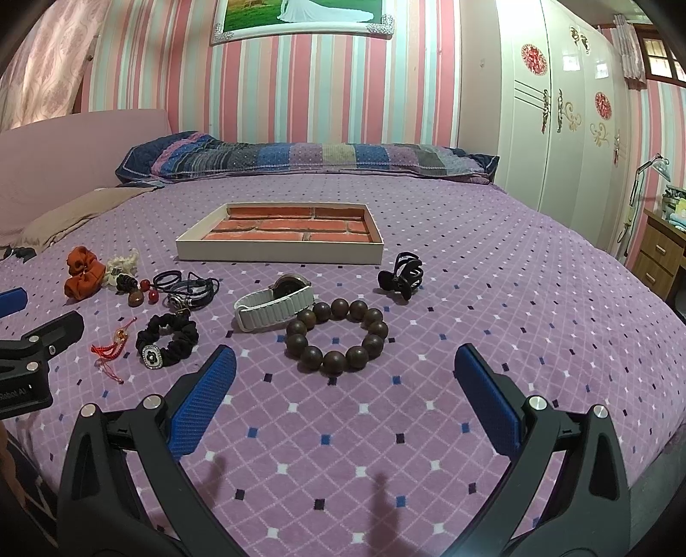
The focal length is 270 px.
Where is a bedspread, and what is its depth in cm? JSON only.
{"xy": [382, 457], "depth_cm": 15.0}
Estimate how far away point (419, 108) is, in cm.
161.7
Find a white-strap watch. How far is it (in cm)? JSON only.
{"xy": [263, 308], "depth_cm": 24.0}
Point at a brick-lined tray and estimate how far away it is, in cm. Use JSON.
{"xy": [279, 232], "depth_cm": 49.9}
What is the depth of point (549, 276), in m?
0.37
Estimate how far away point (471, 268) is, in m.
0.39
